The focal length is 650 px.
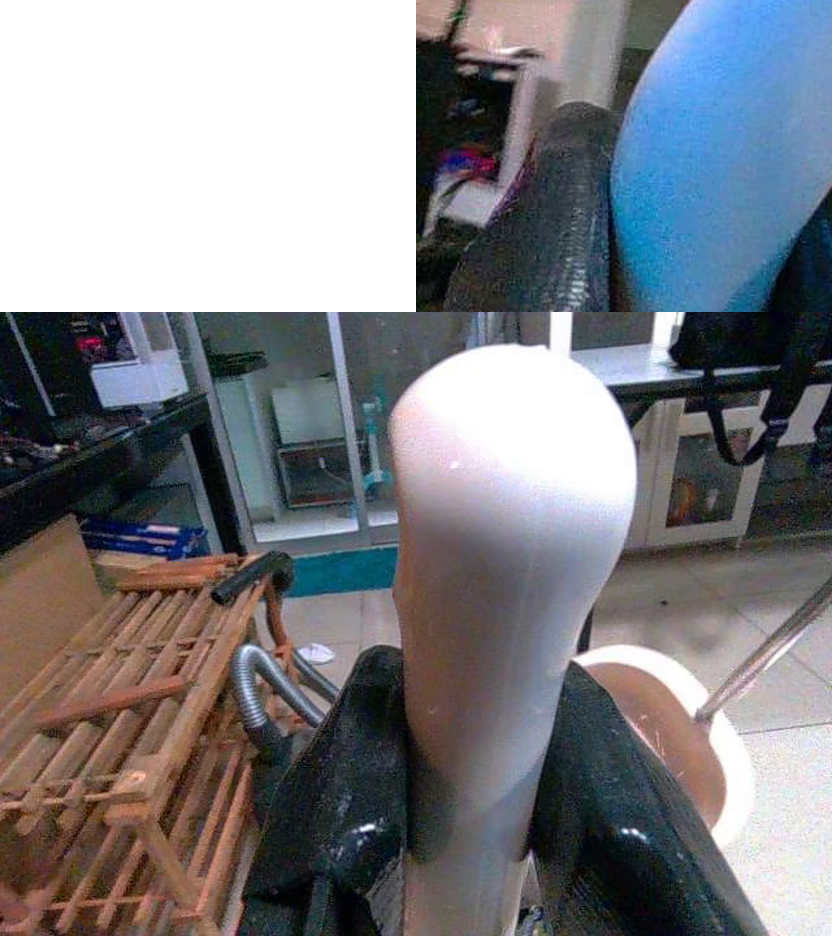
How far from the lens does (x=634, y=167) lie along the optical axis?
0.069 m

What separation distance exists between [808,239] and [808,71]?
0.71 inches

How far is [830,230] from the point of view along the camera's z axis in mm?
64

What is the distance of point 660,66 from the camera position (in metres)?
0.066

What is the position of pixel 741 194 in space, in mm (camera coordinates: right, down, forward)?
(11, 4, 64)

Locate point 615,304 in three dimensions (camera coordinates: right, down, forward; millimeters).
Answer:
(-1, 16, 72)

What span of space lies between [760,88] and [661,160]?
0.013m

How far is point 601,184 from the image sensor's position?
0.232 ft

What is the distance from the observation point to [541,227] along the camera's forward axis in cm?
6.3

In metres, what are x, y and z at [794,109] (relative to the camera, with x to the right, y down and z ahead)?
(0.016, -0.004, 0.060)

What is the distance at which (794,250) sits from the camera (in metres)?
0.069

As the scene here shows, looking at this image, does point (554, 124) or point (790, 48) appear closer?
point (790, 48)

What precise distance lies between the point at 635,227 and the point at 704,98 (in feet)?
0.053

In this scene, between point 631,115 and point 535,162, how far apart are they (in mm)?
12

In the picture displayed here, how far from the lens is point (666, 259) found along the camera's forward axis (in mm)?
68

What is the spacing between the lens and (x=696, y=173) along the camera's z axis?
64mm

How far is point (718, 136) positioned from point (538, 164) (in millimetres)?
21

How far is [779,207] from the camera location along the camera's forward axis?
64 millimetres
